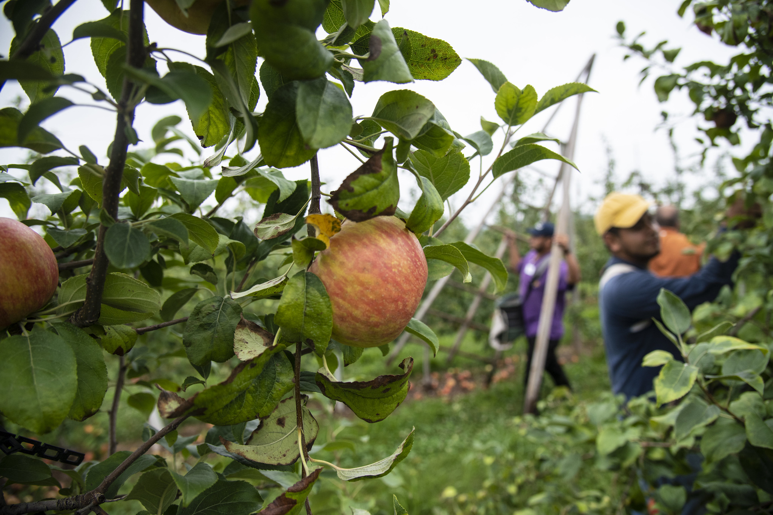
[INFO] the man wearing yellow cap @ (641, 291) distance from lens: 7.3 ft
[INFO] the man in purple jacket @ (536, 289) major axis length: 4.5 ft
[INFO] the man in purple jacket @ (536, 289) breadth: 1.7 ft
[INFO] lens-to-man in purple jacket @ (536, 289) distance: 14.2 ft
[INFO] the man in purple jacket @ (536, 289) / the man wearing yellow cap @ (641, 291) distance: 6.9 ft
